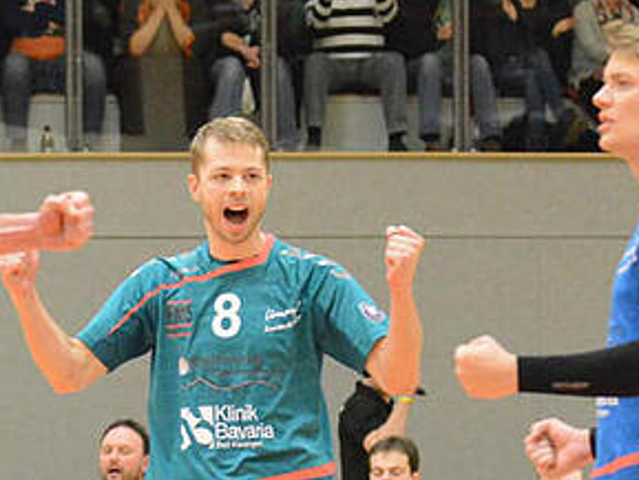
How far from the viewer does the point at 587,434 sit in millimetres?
4471

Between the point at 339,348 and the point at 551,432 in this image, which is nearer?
the point at 551,432

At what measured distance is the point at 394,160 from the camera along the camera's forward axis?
42.3 feet

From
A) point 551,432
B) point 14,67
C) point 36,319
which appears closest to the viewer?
point 551,432

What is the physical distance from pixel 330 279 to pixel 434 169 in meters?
7.35

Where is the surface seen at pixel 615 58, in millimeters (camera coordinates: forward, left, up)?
(4665, -674, 412)

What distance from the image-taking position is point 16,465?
497 inches

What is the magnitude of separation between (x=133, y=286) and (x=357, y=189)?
7.15 meters

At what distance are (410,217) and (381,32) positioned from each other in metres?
1.20

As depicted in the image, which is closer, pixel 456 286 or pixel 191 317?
pixel 191 317

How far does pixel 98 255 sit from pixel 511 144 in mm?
2727

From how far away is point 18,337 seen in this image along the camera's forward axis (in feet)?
41.8

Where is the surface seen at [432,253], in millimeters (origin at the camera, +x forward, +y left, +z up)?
(13057, -725, -87)

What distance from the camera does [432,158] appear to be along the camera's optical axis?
42.4 feet

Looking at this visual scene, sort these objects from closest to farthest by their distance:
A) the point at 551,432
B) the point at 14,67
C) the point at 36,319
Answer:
the point at 551,432 < the point at 36,319 < the point at 14,67

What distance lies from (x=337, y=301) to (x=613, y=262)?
7775 millimetres

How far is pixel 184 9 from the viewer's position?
40.8ft

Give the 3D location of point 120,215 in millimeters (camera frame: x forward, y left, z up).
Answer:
(12639, 1253, 154)

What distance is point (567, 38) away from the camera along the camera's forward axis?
12.7 metres

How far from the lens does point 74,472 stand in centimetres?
1267

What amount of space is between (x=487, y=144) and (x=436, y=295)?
102 centimetres

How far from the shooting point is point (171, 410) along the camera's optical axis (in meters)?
5.59
